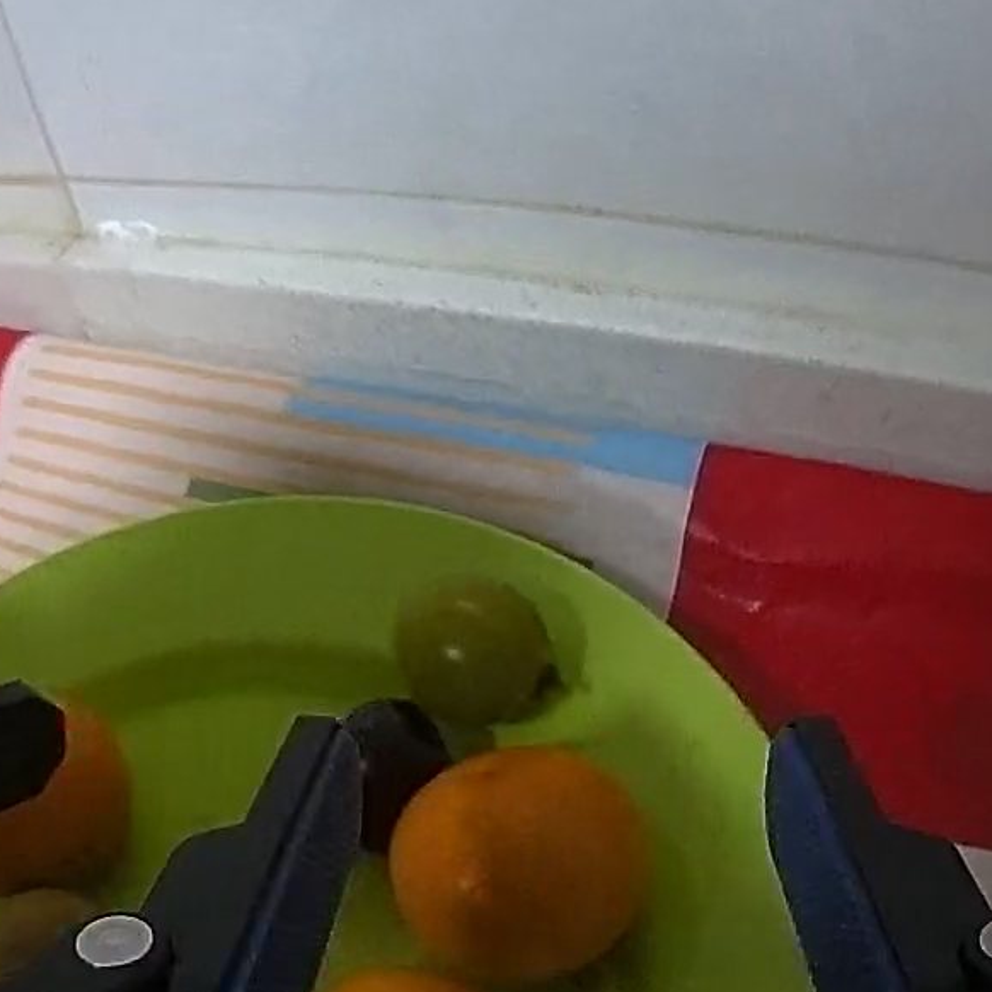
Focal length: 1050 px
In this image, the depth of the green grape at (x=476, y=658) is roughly 0.177 m.
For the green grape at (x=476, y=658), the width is 0.026 m.
